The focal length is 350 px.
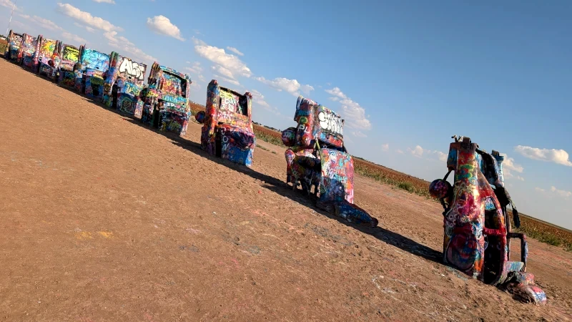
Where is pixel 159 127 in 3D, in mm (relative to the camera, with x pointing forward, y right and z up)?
(13312, -4818, 1297)

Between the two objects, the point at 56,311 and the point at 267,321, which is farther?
the point at 267,321

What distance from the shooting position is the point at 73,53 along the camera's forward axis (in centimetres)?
2241

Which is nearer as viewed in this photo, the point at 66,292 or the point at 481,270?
the point at 66,292

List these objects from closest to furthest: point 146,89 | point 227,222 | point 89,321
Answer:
point 89,321
point 227,222
point 146,89

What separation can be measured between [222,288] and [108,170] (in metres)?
3.61

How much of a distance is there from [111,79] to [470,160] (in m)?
16.8

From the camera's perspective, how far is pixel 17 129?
654 centimetres

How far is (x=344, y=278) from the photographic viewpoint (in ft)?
14.7

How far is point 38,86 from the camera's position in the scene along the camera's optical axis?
1467 cm

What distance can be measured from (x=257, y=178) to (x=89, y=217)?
616 centimetres

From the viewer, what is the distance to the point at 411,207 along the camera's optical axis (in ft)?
52.7

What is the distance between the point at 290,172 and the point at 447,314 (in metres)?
5.85

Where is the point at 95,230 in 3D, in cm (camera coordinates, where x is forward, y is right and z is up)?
(370, -202, -73)

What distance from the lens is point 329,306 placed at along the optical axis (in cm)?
362

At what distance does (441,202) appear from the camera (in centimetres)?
677

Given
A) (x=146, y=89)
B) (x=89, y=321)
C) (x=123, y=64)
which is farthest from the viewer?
(x=123, y=64)

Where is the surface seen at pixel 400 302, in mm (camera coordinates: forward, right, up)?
(4246, 1397, -1720)

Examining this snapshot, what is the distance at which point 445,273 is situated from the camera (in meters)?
5.85

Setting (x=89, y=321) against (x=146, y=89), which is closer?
(x=89, y=321)

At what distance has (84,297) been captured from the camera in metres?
2.62

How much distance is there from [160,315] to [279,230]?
10.3 feet

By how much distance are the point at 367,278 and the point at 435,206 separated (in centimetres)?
1610
